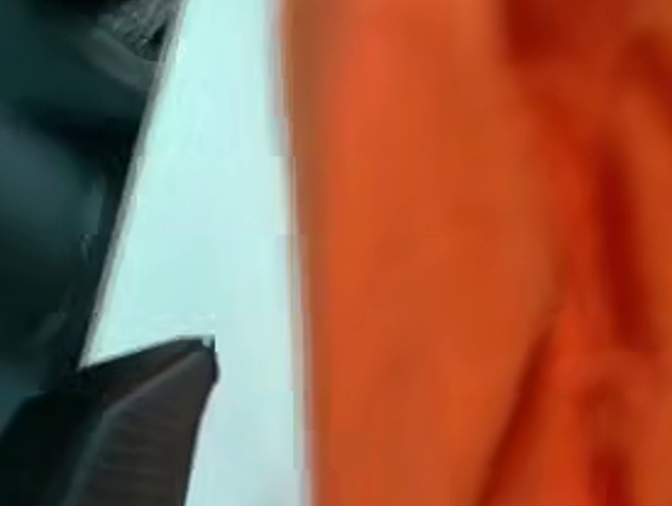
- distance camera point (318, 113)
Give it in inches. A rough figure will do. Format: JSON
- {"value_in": 8}
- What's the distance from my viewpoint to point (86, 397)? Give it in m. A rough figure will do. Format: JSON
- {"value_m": 0.08}
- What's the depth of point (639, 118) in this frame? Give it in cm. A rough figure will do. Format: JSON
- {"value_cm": 18}
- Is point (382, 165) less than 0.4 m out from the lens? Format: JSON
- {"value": true}
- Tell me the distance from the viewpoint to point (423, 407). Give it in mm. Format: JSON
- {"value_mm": 164}
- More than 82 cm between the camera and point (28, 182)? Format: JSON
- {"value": false}
